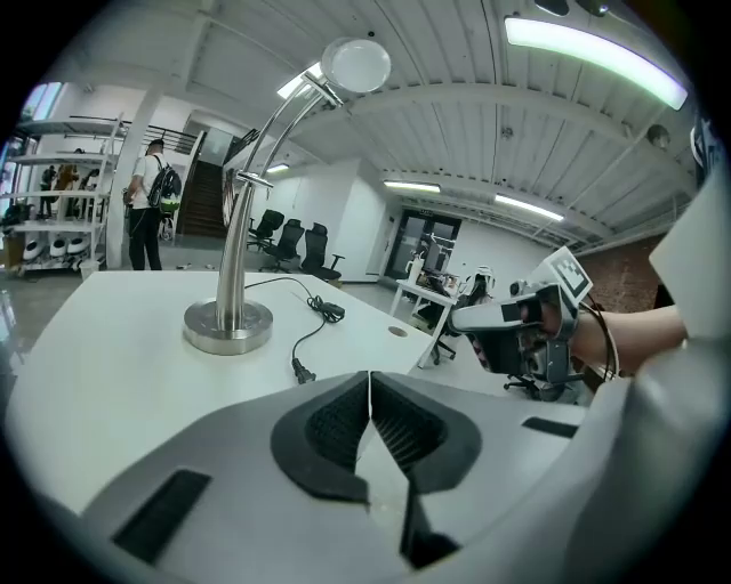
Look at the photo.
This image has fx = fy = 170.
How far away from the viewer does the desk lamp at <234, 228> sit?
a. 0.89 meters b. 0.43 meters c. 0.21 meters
c

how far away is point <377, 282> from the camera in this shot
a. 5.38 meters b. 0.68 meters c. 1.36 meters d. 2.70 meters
a

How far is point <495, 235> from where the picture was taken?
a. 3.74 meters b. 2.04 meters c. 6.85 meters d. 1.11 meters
a

